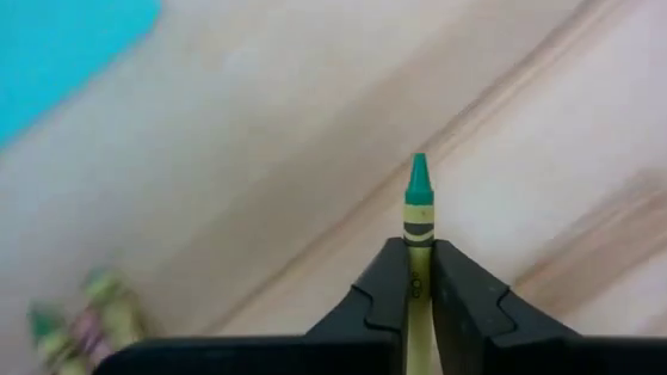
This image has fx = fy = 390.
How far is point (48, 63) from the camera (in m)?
0.14
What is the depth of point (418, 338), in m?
0.10
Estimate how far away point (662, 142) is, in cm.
14.2
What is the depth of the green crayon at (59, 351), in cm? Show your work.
Real size: about 1.3 cm
Edges: (44, 360), (75, 344)
Size in the image = sqrt((75 - 44)^2 + (360 - 344)^2) = 35 px
Depth = focal length * real size / size in the image = 390 * 1.3 / 35 = 14.5 cm
